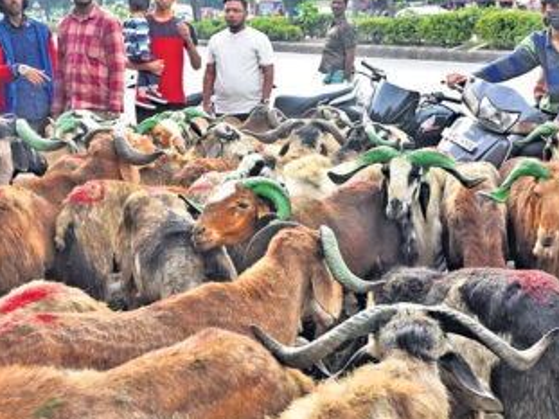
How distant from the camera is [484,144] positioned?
8253 millimetres

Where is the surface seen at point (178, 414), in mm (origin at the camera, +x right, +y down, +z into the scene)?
(-374, 776, 3616)

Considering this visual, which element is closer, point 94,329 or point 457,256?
point 94,329

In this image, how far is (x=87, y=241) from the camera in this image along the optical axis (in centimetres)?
666

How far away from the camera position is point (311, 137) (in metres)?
8.95

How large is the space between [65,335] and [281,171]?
3574 millimetres

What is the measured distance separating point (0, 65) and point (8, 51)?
0.16 metres

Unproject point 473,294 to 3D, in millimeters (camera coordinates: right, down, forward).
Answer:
(898, 391, 4273)

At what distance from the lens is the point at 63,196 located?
7.29 meters

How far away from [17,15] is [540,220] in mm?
5602

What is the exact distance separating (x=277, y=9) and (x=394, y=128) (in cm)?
6542

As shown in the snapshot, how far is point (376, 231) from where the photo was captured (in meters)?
6.62

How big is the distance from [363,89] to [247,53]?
240 cm

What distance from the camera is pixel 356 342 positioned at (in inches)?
166

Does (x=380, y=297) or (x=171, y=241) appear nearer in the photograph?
(x=380, y=297)

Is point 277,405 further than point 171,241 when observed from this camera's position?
No

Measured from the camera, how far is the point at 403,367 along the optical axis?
352 cm

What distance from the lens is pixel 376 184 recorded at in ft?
22.4

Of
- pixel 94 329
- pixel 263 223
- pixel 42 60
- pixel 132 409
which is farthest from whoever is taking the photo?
pixel 42 60

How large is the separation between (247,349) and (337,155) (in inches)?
185

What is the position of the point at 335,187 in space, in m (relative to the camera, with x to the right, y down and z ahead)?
(0.43, -0.16, 7.21)

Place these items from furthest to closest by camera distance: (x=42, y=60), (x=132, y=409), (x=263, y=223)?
1. (x=42, y=60)
2. (x=263, y=223)
3. (x=132, y=409)

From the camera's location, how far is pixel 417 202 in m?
6.63
